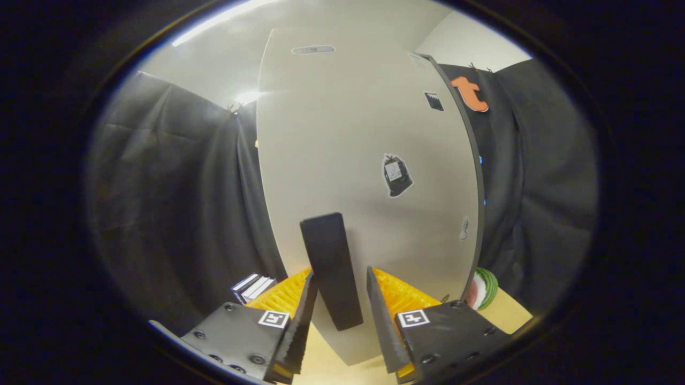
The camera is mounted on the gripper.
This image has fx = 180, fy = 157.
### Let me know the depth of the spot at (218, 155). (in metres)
Somewhere near 0.680 m.

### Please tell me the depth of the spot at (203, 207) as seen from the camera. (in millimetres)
Roughly 571 mm from the viewpoint.

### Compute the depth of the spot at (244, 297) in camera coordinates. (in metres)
Approximately 0.403 m.

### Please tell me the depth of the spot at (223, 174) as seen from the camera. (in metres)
0.706 m from the camera.

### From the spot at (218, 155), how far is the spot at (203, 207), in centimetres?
They're about 31.4 cm apart.

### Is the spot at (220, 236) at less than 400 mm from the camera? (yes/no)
no

